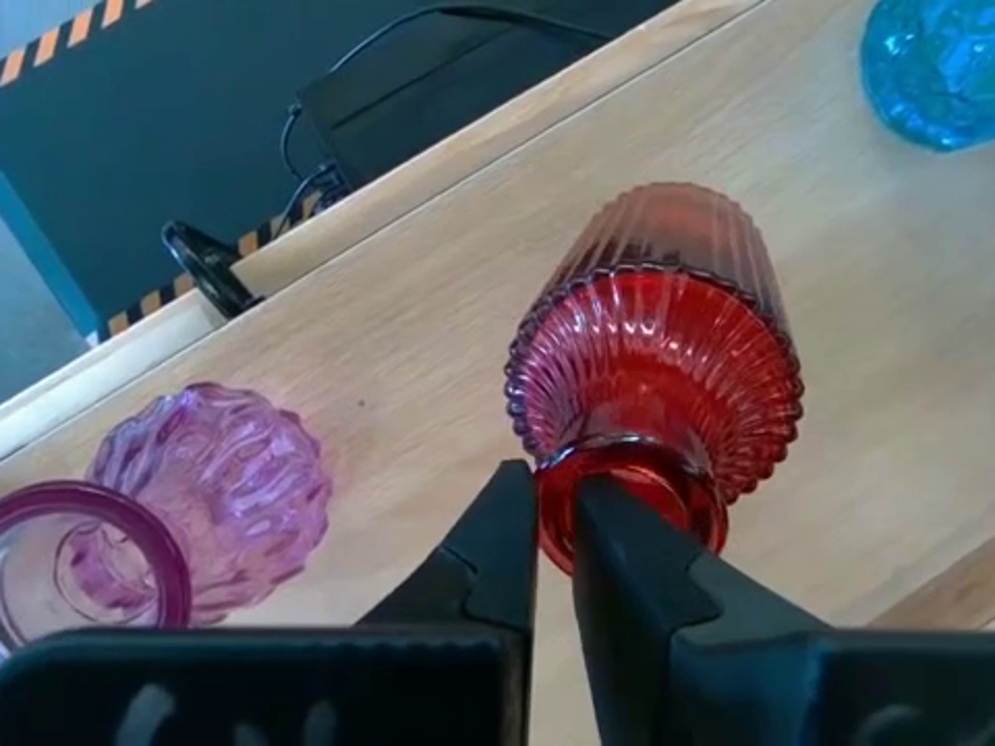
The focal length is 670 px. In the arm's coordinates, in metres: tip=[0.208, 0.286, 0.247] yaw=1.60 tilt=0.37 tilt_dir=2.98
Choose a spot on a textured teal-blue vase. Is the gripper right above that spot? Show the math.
Textured teal-blue vase: at (979, 65)
Going straight down, the gripper lands at: (505, 441)
Offset right in the image ≈ 0.133 m
Offset up in the image ≈ 0.108 m
Image right, in the arm's axes = (cos(yaw), sin(yaw)) = (cos(1.60), sin(1.60)) = (-0.029, 1.000)
Image up, in the arm's axes = (-sin(yaw), cos(yaw)) = (-1.000, -0.029)
Move = offset right · image right + offset up · image up = 0.133 · (-0.029, 1.000) + 0.108 · (-1.000, -0.029) = (-0.112, 0.130) m
Target = tip + move = (0.208, 0.286) + (-0.112, 0.130) = (0.096, 0.416) m
Length of the move = √((-0.112)² + 0.130²) = 0.172 m
Lined up (within 0.02 m)? 0.172 ≥ 0.02, so no
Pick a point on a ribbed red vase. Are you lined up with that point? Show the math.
Ribbed red vase: at (651, 369)
Going straight down, the gripper lands at: (505, 441)
Offset right in the image ≈ 0.017 m
Offset up in the image ≈ 0.021 m
Image right, in the arm's axes = (cos(yaw), sin(yaw)) = (cos(1.60), sin(1.60)) = (-0.029, 1.000)
Image up, in the arm's axes = (-sin(yaw), cos(yaw)) = (-1.000, -0.029)
Move = offset right · image right + offset up · image up = 0.017 · (-0.029, 1.000) + 0.021 · (-1.000, -0.029) = (-0.021, 0.016) m
Target = tip + move = (0.208, 0.286) + (-0.021, 0.016) = (0.187, 0.302) m
Length of the move = √((-0.021)² + 0.016²) = 0.026 m
Lined up (within 0.02 m)? 0.026 ≥ 0.02, so no
